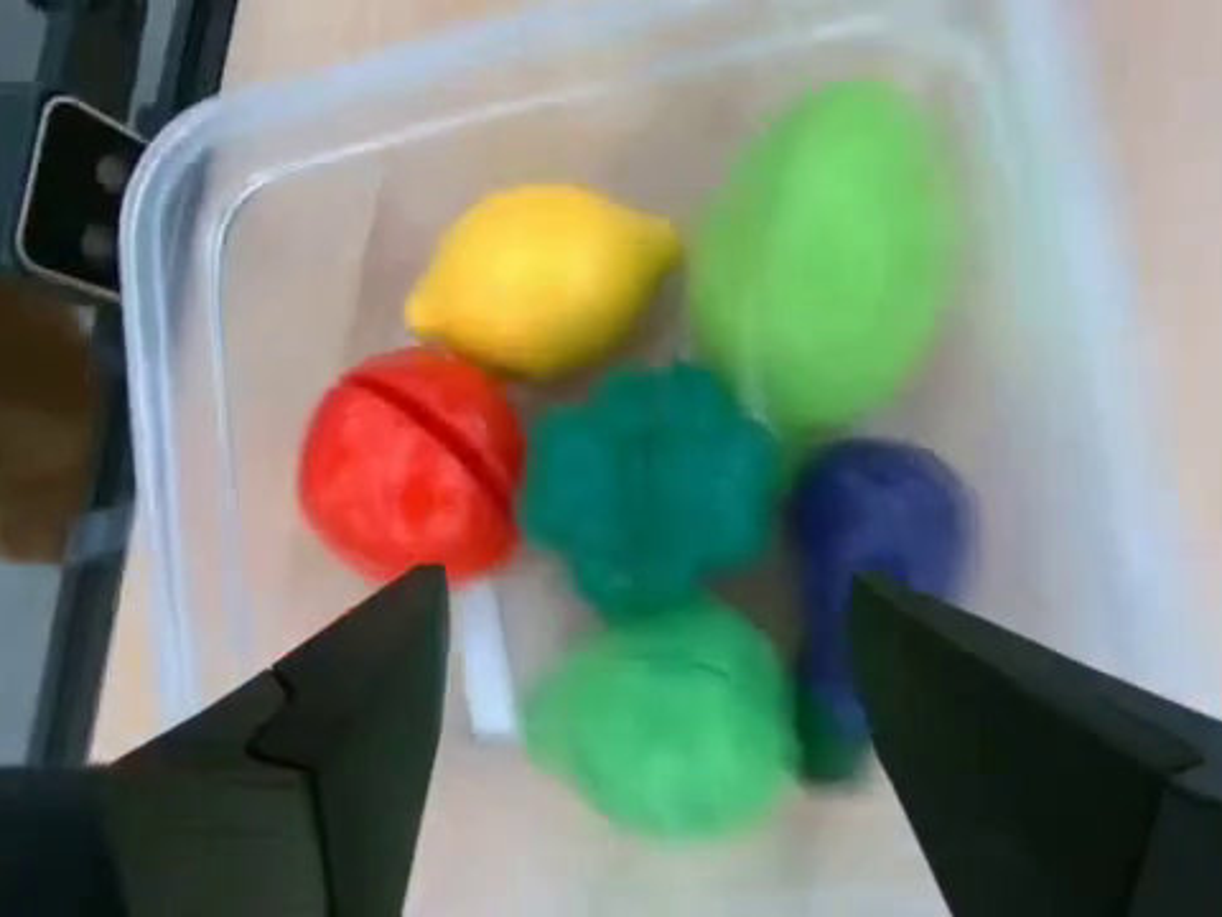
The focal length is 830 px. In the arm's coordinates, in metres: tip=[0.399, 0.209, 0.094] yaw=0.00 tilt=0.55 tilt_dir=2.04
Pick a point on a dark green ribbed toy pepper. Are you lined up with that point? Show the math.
Dark green ribbed toy pepper: at (650, 482)
Where the gripper would land: (682, 596)
Error right in the picture ≈ -0.004 m
Error up in the picture ≈ 0.020 m
Picture right, in the arm's axes = (cos(yaw), sin(yaw)) = (cos(0.00), sin(0.00)) = (1.000, 0.000)
Picture up, in the arm's axes = (-sin(yaw), cos(yaw)) = (0.000, 1.000)
Move = error right · picture right + error up · picture up = -0.004 · (1.000, 0.000) + 0.020 · (0.000, 1.000) = (-0.004, 0.020) m
Target = tip + move = (0.399, 0.209) + (-0.004, 0.020) = (0.395, 0.229) m
Distance to move = √((-0.004)² + 0.020²) = 0.02040 m
Lined up (within 0.02 m)? 0.02040 ≥ 0.02, so no
